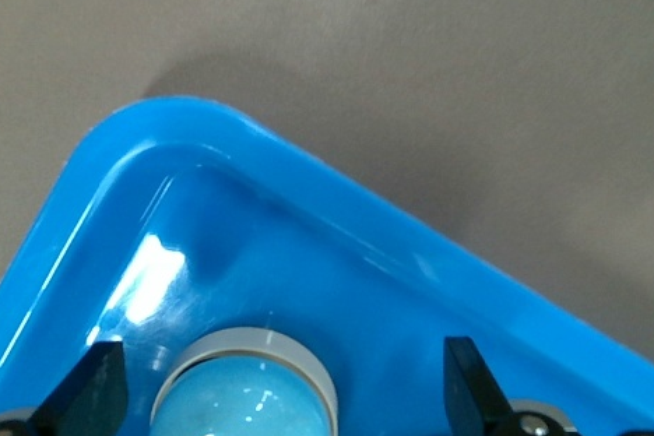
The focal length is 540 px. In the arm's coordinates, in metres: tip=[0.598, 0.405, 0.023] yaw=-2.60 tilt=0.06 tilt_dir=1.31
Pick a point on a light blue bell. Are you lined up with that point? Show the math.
Light blue bell: at (246, 422)
Spot straight below the gripper: (292, 309)
Error right in the image ~ -0.012 m
Error up in the image ~ -0.023 m
Image right, in the arm's axes = (cos(yaw), sin(yaw)) = (cos(-2.60), sin(-2.60)) = (-0.857, -0.516)
Image up, in the arm's axes = (-sin(yaw), cos(yaw)) = (0.516, -0.857)
Move = error right * image right + error up * image up = -0.012 * (-0.857, -0.516) + (-0.023) * (0.516, -0.857) = (-0.002, 0.026) m
Target = tip + move = (0.598, 0.405) + (-0.002, 0.026) = (0.596, 0.431) m
Distance to move = sqrt((-0.002)**2 + 0.026**2) = 0.026 m
Lined up (within 0.02 m)? 0.026 >= 0.02, so no
